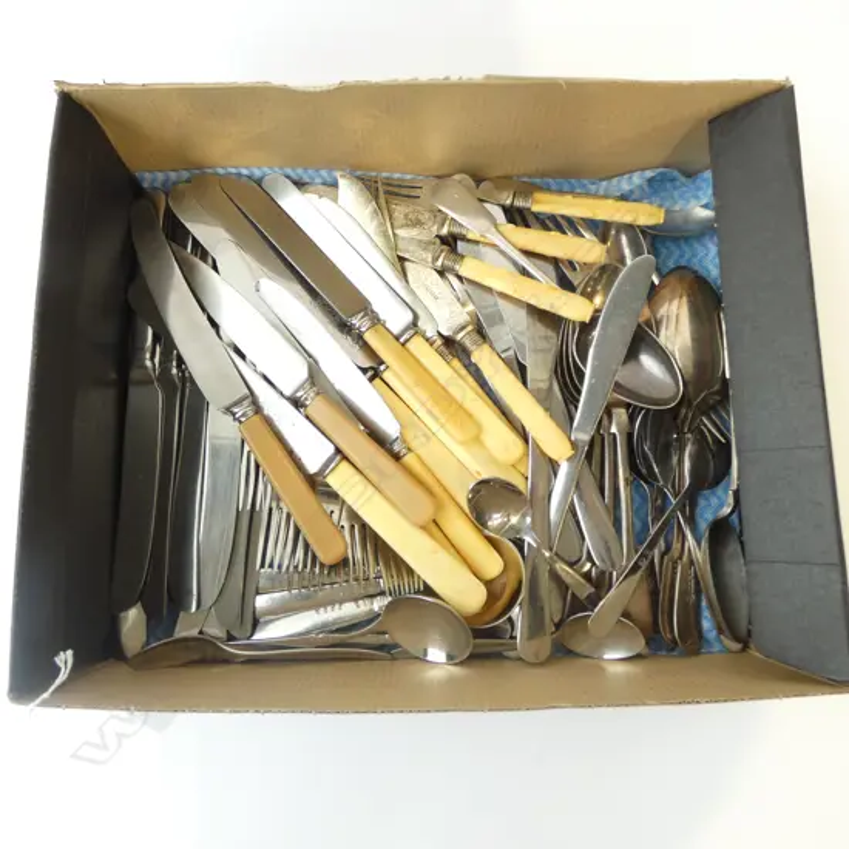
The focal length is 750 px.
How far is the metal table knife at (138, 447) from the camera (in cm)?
42.7
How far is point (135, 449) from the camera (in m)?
0.42
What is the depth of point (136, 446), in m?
0.42
